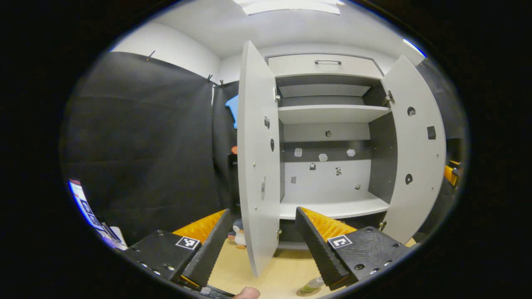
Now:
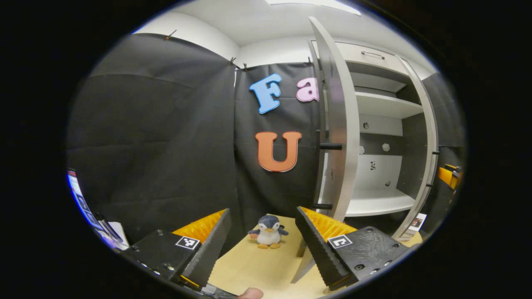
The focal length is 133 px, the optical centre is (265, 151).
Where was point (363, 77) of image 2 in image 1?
[318, 87]
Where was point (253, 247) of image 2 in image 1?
[232, 248]
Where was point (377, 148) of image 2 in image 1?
[341, 154]
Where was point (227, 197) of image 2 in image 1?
[210, 205]
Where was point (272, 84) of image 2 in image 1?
hidden
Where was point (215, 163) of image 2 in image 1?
[197, 175]
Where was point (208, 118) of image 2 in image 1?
[188, 135]
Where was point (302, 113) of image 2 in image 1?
hidden
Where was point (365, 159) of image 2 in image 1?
[329, 165]
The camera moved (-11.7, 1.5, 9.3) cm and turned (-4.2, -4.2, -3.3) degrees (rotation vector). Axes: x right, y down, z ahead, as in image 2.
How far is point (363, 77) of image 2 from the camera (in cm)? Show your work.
In image 1: (318, 87)
Lens distortion: too large to triangulate
Estimated depth ≈ 38.2 cm
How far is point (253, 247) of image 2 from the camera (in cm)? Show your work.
In image 1: (232, 248)
Lens distortion: too large to triangulate
Estimated depth ≈ 49.5 cm
